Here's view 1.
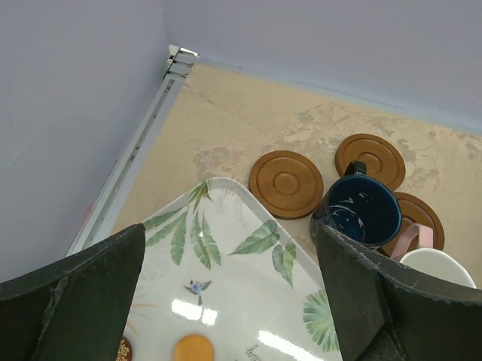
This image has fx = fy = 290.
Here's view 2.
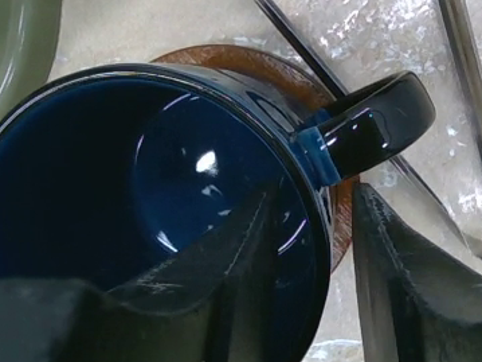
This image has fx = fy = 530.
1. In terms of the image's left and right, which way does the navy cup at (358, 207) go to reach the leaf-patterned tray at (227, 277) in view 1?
left
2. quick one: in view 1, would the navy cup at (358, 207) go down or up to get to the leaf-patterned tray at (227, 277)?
down
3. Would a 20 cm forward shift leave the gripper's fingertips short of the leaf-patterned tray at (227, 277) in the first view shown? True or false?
false
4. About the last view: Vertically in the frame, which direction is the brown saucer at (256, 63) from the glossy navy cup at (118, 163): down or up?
up
